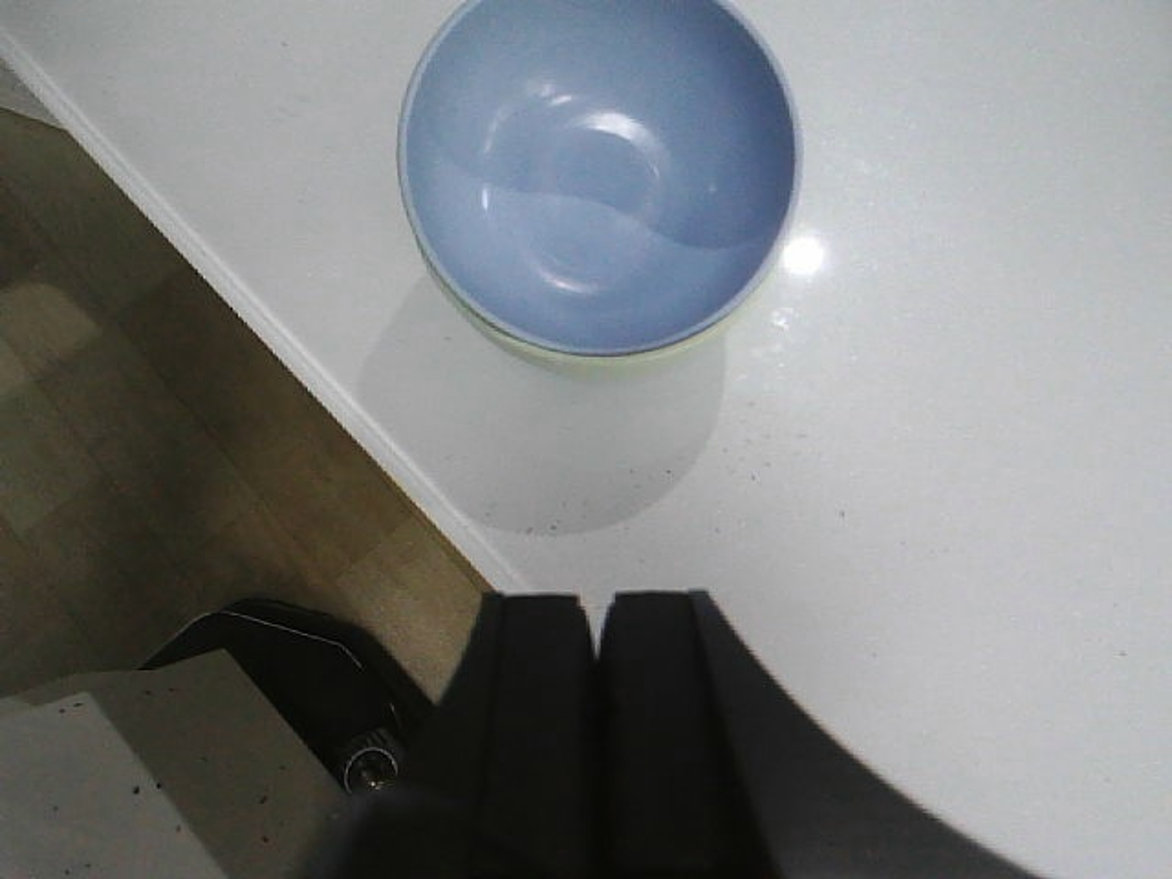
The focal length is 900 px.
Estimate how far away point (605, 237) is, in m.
0.354
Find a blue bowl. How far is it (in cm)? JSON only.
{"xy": [596, 147], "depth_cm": 35.7}
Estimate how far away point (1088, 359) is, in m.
0.360
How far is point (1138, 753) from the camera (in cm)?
30.9
